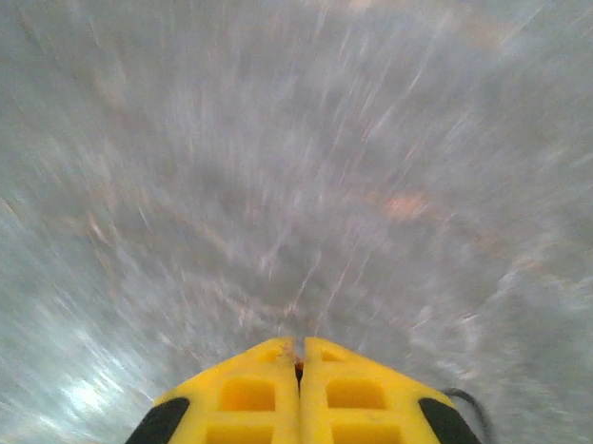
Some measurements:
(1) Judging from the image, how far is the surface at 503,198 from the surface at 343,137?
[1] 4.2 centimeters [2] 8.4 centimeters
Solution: [2]
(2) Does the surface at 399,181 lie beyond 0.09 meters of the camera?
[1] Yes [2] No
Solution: [1]
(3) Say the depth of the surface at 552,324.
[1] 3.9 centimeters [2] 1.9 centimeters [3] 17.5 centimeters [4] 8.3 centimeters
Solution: [3]
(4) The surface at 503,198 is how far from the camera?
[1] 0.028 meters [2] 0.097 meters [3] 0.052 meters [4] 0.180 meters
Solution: [4]
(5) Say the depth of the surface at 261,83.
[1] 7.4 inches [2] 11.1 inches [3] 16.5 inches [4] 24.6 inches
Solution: [1]
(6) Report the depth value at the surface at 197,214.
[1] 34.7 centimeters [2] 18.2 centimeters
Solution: [2]
